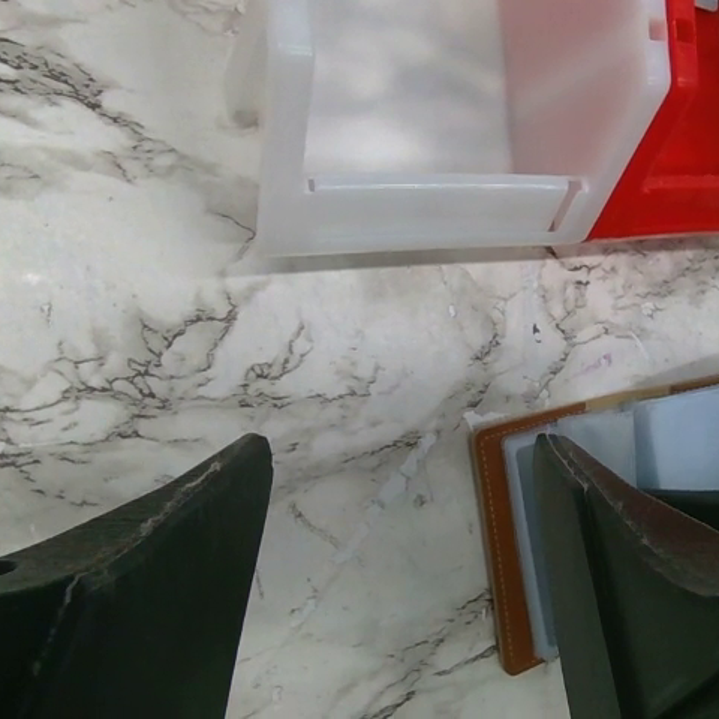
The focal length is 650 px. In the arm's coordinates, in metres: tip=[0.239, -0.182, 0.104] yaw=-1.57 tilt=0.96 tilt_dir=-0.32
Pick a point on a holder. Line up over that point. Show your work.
Holder: at (655, 435)
Going straight down, the gripper lands at: (309, 423)
Error right in the picture ≈ 0.151 m
Error up in the picture ≈ -0.010 m
Picture right, in the arm's axes = (cos(yaw), sin(yaw)) = (cos(-1.57), sin(-1.57)) = (0.001, -1.000)
Picture up, in the arm's axes = (-sin(yaw), cos(yaw)) = (1.000, 0.001)
Move = error right * picture right + error up * picture up = 0.151 * (0.001, -1.000) + (-0.010) * (1.000, 0.001) = (-0.010, -0.151) m
New position = tip + move = (0.239, -0.182) + (-0.010, -0.151) = (0.229, -0.333) m
Distance to move = sqrt((-0.010)^2 + (-0.151)^2) = 0.151 m
Lined up already (within 0.02 m)? 0.151 >= 0.02, so no
